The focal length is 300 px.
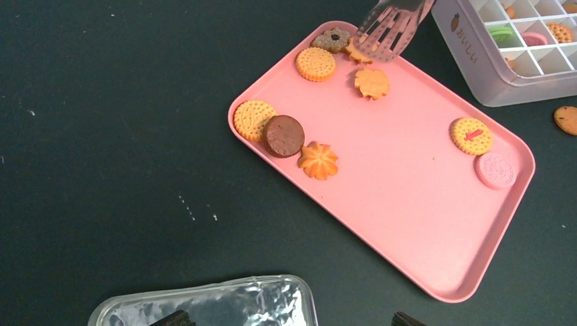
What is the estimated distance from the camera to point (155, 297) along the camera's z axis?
0.255 m

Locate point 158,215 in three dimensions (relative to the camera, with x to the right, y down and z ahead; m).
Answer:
(-0.128, 0.049, 0.284)

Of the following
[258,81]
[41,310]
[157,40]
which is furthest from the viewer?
[157,40]

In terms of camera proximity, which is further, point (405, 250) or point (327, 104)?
point (327, 104)

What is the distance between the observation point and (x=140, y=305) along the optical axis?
25.1 cm

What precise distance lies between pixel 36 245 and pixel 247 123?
0.224 metres

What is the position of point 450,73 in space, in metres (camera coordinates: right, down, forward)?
(0.211, -0.122, 0.388)

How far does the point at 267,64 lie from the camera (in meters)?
0.363

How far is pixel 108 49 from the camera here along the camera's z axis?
1.149 feet

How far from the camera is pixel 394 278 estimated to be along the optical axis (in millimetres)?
283

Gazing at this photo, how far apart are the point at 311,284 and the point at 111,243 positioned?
0.622ft

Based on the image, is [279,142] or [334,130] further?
[334,130]

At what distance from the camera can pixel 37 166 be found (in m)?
0.291

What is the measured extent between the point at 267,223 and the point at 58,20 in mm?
358

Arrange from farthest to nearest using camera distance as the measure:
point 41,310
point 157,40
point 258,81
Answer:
point 157,40 > point 258,81 > point 41,310

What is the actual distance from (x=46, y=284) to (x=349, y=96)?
35.3cm

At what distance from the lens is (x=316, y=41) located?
0.367m

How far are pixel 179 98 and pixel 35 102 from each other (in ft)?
0.497

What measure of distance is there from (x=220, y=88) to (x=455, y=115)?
28.5cm

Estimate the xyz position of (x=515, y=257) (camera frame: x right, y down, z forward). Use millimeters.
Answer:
(232, 95, 303)

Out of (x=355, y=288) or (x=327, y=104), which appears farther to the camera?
(x=327, y=104)

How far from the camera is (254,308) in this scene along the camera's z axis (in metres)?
0.260

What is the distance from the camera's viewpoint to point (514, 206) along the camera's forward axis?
0.311 m
